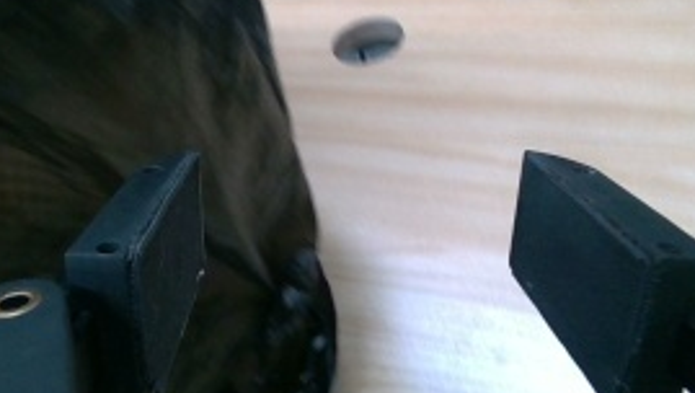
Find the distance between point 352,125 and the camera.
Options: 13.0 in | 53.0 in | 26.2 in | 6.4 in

13.0 in

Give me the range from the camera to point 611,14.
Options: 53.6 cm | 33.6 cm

33.6 cm

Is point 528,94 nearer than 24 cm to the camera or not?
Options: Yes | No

No

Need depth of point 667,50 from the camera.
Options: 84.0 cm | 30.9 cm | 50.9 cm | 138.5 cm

30.9 cm

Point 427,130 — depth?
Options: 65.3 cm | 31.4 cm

31.4 cm

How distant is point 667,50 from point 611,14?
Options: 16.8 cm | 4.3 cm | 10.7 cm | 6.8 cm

4.3 cm

